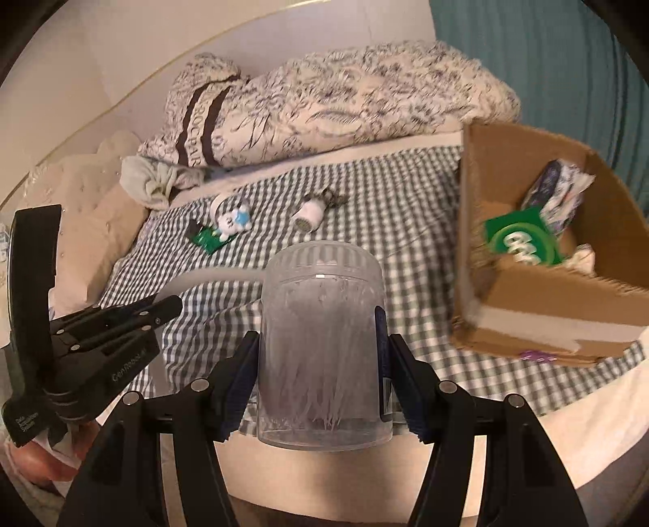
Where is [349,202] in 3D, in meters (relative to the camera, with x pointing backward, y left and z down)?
(-0.440, -0.046, -0.126)

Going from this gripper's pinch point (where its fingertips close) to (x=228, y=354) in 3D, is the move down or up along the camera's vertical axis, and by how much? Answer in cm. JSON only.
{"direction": "down", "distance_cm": 7.1}

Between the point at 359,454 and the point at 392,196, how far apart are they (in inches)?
15.37

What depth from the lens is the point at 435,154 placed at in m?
0.446

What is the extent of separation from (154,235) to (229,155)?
29.6 centimetres

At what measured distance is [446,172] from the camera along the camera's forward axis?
0.415 meters

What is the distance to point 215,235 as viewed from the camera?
17.82 inches

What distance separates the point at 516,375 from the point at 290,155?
2.134 feet

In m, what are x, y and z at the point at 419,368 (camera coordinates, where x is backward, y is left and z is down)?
(-0.083, -0.035, 0.036)

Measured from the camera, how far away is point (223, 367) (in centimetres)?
8.3

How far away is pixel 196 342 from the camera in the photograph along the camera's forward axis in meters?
0.325

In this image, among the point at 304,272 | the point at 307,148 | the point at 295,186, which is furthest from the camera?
the point at 307,148

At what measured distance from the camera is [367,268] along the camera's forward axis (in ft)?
0.335

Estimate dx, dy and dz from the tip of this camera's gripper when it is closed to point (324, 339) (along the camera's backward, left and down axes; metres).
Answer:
(0.040, 0.001, -0.012)

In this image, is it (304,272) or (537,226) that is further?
(537,226)

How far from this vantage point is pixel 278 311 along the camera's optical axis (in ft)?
0.318

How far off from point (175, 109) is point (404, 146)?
2.719ft

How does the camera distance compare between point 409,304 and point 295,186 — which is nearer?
point 409,304

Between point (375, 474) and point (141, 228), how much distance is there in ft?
2.854

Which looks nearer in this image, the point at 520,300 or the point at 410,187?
the point at 520,300

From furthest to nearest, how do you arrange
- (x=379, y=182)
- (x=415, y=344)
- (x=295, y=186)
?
(x=295, y=186)
(x=379, y=182)
(x=415, y=344)

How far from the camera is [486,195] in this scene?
1.112 ft

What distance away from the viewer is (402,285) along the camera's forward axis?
30.0 cm

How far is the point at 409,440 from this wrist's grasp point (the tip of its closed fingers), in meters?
0.154

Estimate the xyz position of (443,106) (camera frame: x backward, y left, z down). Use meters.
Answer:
(-0.499, -0.312, -0.436)

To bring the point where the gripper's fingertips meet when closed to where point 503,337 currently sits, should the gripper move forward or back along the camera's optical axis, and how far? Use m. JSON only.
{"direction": "forward", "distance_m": 0.040}

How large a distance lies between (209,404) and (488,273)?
15.9 centimetres
